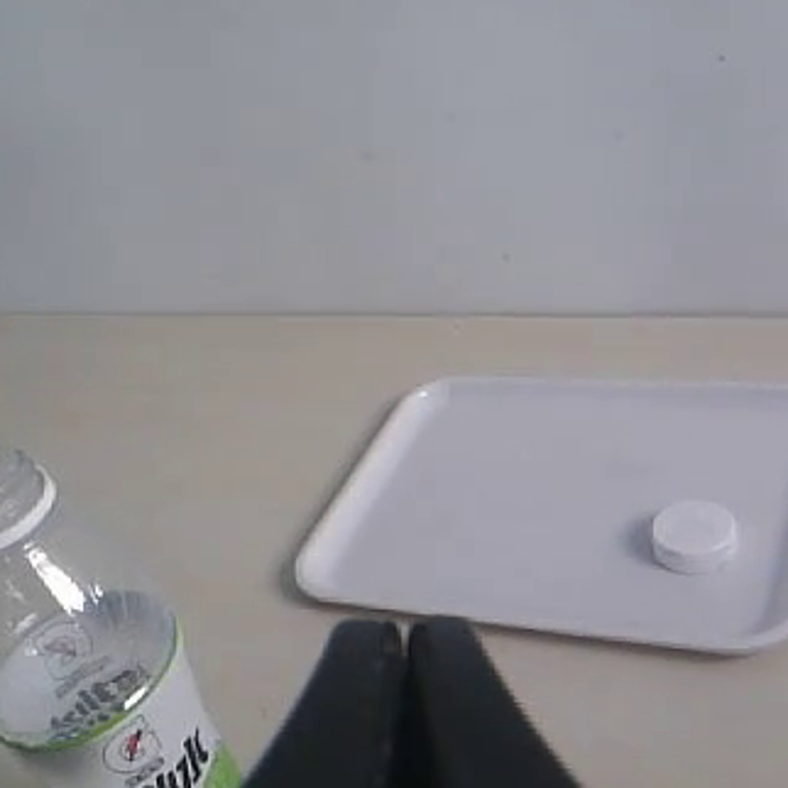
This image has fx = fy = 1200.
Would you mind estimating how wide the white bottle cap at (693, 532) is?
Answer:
0.039 m
